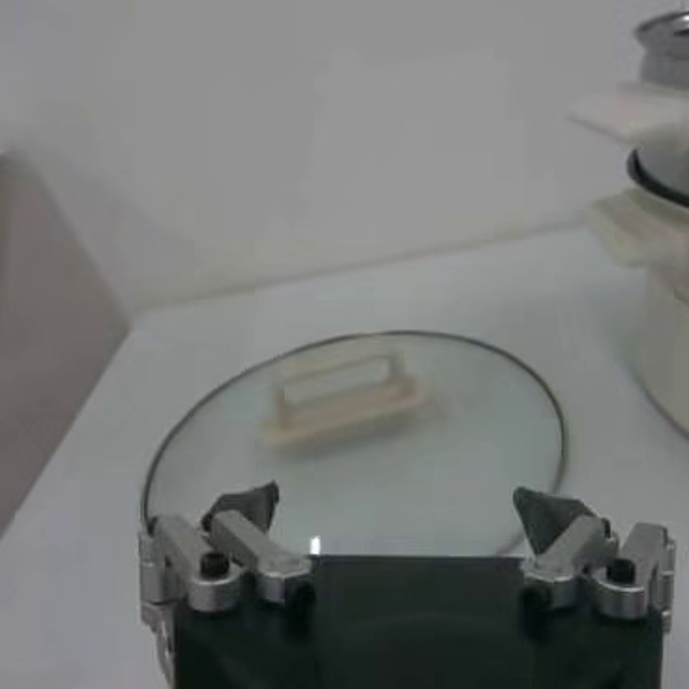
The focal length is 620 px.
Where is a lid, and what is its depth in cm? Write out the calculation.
Position in the image: (401, 424)
Opposite edges: (168, 440), (567, 445)
Size in the image = √((567 - 168)² + (445 - 440)²) = 399 px
Real size ≈ 28.3 cm
Depth = focal length · real size / size in the image = 620 · 28.3 / 399 = 44.0 cm
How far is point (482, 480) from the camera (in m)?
0.37
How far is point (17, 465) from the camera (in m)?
0.79
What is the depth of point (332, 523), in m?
0.36
